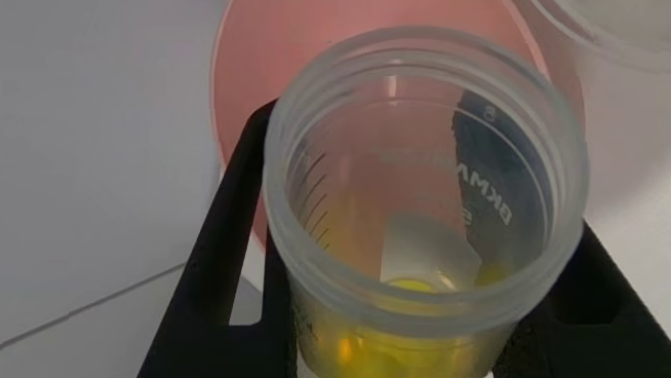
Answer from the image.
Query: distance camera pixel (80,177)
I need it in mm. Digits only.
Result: 325
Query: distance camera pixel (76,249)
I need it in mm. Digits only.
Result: 347
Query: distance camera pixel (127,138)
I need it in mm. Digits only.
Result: 336
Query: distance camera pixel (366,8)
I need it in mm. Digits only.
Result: 265
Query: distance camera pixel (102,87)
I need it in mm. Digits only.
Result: 308
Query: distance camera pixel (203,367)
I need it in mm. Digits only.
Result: 75
